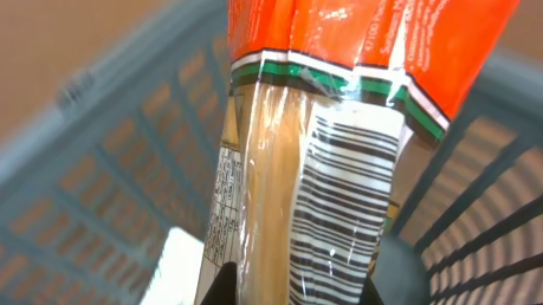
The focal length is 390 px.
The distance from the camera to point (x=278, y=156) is 6.7 cm.
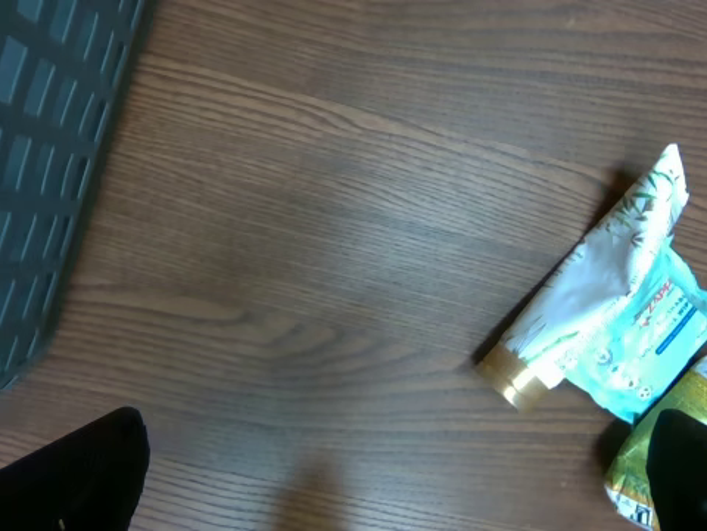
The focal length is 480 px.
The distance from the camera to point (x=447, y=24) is 34.9 cm.
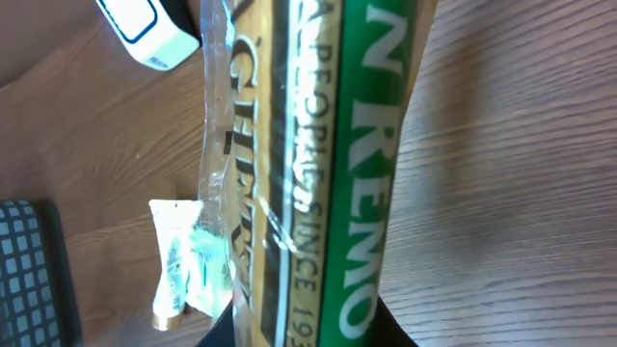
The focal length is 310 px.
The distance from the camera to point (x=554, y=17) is 28.6 cm.
